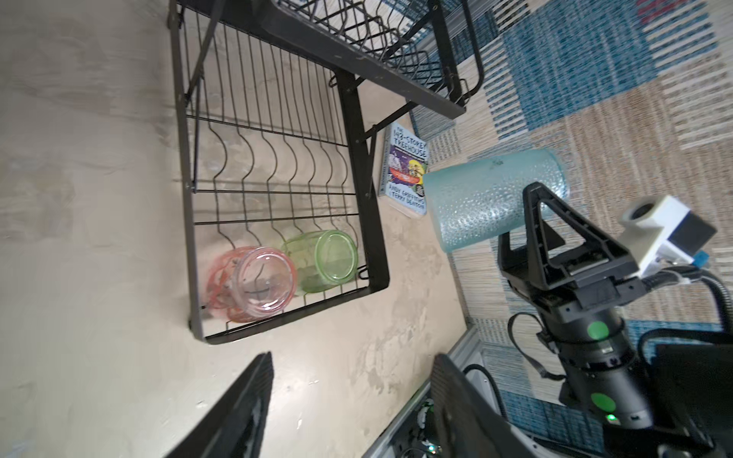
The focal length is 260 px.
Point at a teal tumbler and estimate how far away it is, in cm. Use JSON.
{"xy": [474, 191], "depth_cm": 23.0}
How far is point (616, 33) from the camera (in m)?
0.46
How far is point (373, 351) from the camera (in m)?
0.47
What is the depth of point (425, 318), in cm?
58.5
